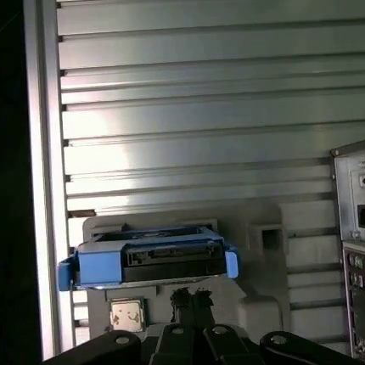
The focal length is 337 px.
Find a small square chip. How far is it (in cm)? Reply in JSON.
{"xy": [126, 314], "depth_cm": 34.5}
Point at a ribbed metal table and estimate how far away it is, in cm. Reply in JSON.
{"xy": [237, 99], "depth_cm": 37.9}
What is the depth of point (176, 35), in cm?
38.1
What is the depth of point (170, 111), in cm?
37.7
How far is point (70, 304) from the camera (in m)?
0.363
